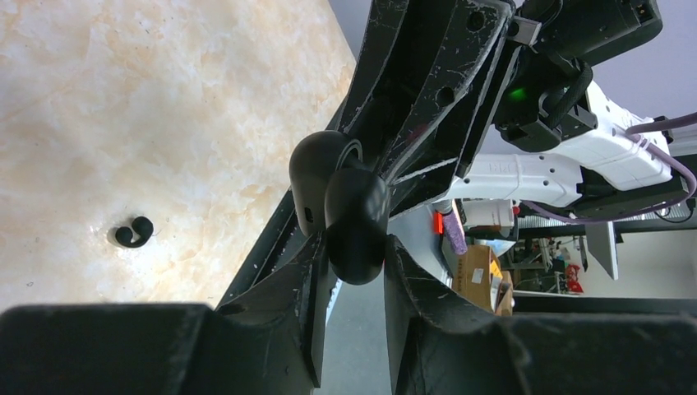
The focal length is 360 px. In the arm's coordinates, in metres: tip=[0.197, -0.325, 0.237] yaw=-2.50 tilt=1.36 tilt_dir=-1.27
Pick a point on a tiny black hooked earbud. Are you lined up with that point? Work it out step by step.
Tiny black hooked earbud: at (141, 224)
Spot straight below the gripper: (102, 272)
Error right in the picture ≈ 0.016 m
Error up in the picture ≈ 0.039 m
Picture right, in the arm's axes = (cos(yaw), sin(yaw)) = (cos(-2.50), sin(-2.50)) = (-0.801, -0.598)
Picture up, in the arm's axes = (-sin(yaw), cos(yaw)) = (0.598, -0.801)
Move = error right × picture right + error up × picture up = 0.016 × (-0.801, -0.598) + 0.039 × (0.598, -0.801) = (0.011, -0.041) m
Goal = tip + move = (0.197, -0.325) + (0.011, -0.041) = (0.208, -0.366) m
Length of the move = √(0.011² + (-0.041)²) = 0.042 m
Lined up (within 0.02 m)? 0.042 ≥ 0.02, so no
